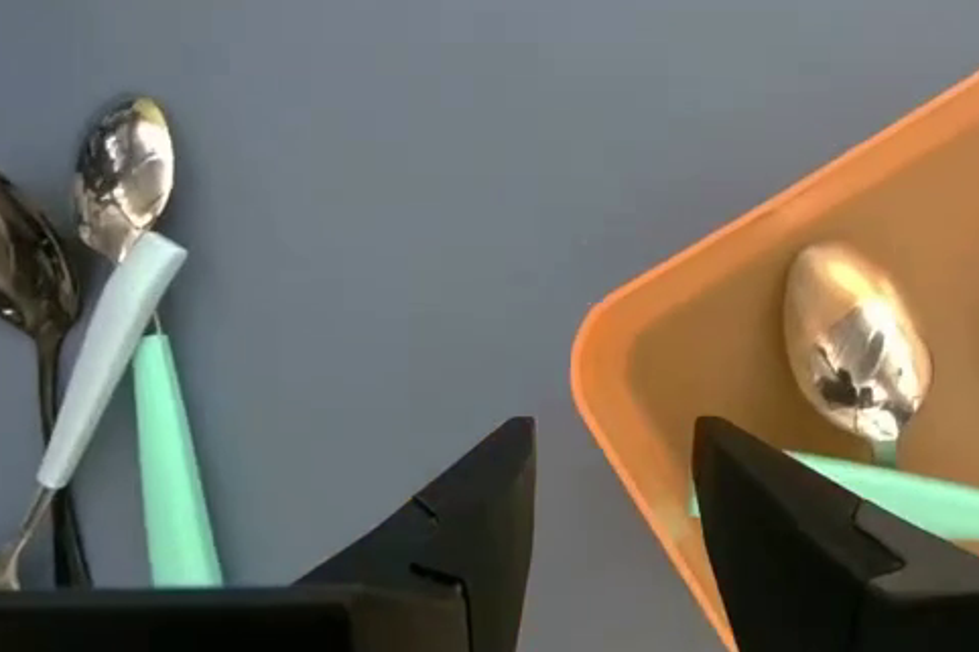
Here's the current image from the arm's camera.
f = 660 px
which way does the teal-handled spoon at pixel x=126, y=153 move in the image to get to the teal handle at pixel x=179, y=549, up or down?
Down.
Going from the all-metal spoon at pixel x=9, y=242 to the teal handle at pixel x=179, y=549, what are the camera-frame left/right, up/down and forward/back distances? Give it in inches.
Right by 2.2 inches, down by 3.8 inches, back by 0.1 inches.
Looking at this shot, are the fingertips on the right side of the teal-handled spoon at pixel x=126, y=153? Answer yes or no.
Yes.
